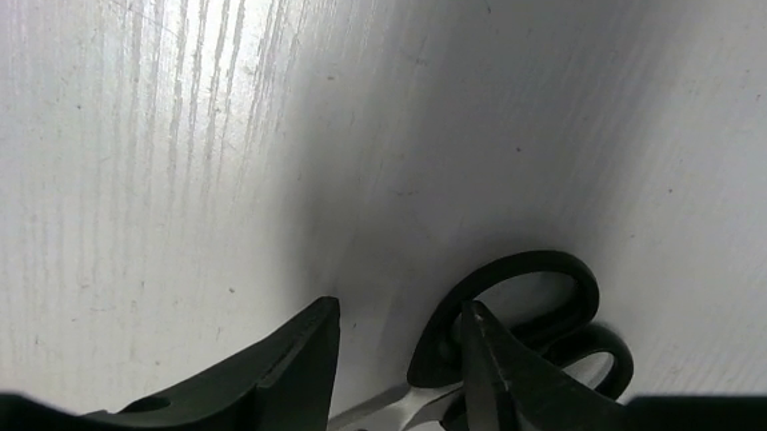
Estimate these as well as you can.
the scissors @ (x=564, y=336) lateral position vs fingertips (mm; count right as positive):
50
